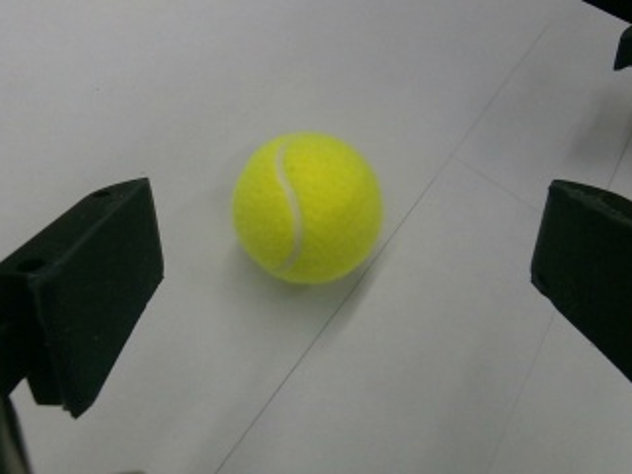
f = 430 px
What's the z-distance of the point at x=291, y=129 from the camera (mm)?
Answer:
Depth: 257 millimeters.
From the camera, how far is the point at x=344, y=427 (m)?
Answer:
Estimated at 0.182 meters.
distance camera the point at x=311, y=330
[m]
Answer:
Its depth is about 0.200 meters.
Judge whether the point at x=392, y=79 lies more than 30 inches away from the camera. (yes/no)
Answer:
No.
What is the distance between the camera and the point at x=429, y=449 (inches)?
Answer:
7.2 inches, roughly.
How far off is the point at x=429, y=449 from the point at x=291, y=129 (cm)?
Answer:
About 18.4 centimeters apart.
